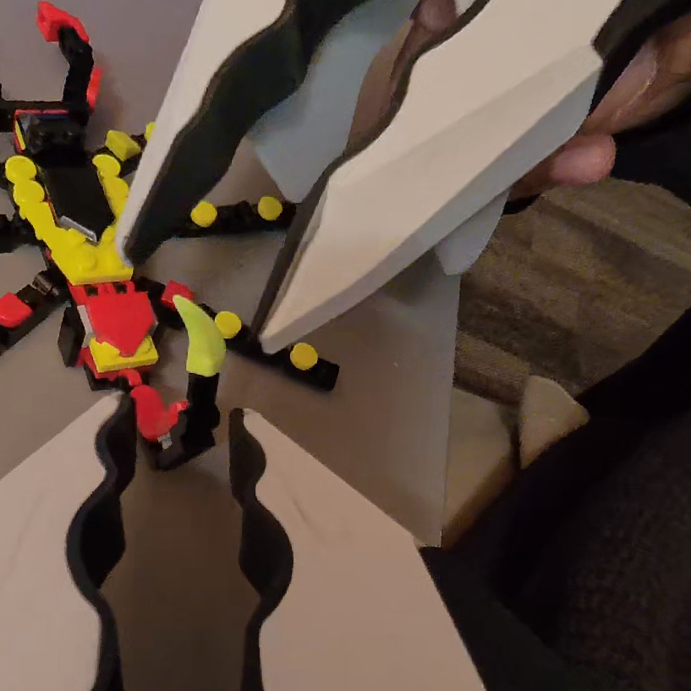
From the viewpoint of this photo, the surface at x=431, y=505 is 0.209 m away.
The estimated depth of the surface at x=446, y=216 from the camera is 0.124 m.
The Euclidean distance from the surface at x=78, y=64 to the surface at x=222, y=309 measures 0.085 m.
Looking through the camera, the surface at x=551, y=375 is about 1.458 m away.
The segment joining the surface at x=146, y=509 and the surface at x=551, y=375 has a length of 1.365 m.
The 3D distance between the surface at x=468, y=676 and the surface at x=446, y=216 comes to 0.075 m.
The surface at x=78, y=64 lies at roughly 0.211 m from the camera.
